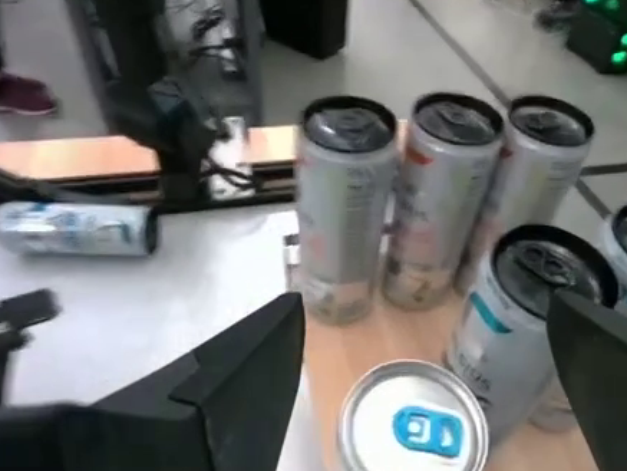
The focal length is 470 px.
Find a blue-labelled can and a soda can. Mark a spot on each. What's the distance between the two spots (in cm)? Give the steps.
Blue-labelled can: at (76, 229), depth: about 50.8 cm
Soda can: at (456, 122), depth: about 26.9 cm
Difference in the image plane: about 38.3 cm
Depth difference = 50.8 - 26.9 = 23.9 cm
Straight-line distance = sqrt(difference in the image plane^2 + depth difference^2) = sqrt(38.3^2 + 23.9^2) = 45.1 cm
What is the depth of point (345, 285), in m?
0.313
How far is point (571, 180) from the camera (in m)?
0.290
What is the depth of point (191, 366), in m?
0.069
